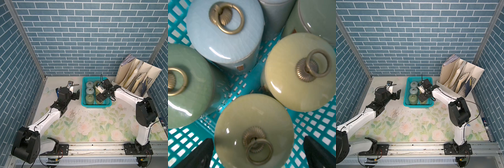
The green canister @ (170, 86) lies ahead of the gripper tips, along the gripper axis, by 0.010 meters.
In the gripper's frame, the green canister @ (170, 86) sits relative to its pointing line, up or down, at 0.051 meters up.
